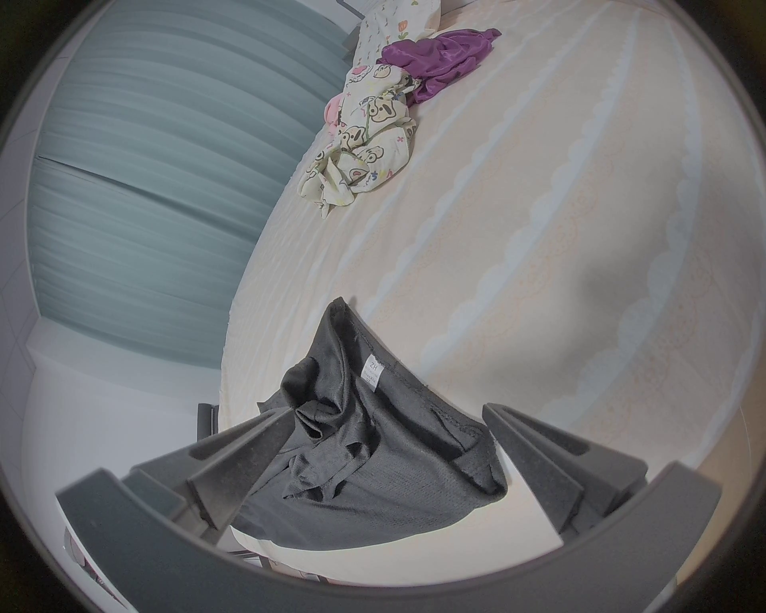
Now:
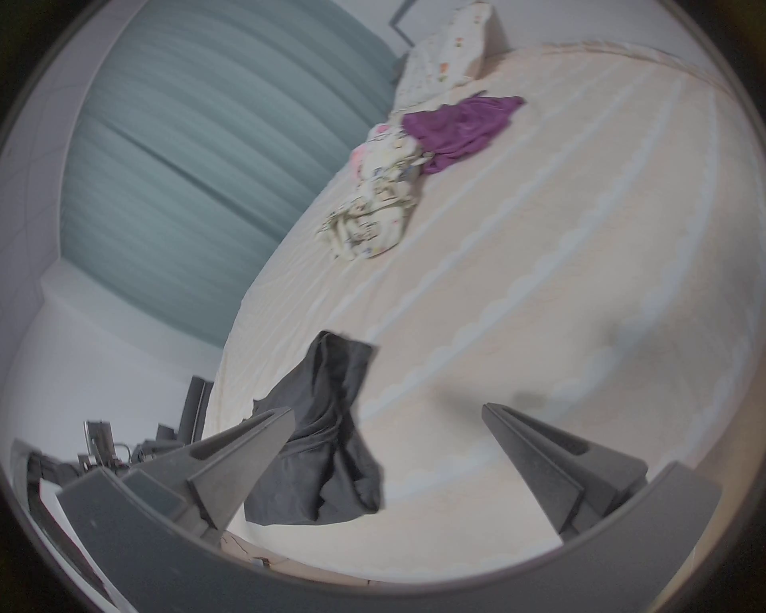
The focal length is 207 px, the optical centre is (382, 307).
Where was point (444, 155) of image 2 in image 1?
[434, 79]
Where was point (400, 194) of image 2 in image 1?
[399, 113]
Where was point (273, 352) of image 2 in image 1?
[274, 341]
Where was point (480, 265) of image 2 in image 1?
[526, 143]
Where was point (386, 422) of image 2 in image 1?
[478, 356]
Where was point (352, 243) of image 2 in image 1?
[348, 185]
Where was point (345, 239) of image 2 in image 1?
[339, 181]
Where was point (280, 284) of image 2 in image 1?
[267, 274]
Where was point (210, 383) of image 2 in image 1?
[216, 406]
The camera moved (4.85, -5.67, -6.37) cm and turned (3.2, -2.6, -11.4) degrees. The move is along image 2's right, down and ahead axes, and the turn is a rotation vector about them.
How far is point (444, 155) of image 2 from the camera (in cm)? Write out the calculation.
Same point in image 1: (434, 79)
Lens distortion: too large to triangulate
Depth ≈ 26.9 cm
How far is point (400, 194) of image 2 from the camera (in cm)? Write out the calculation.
Same point in image 1: (399, 113)
Lens distortion: too large to triangulate
Depth ≈ 26.9 cm
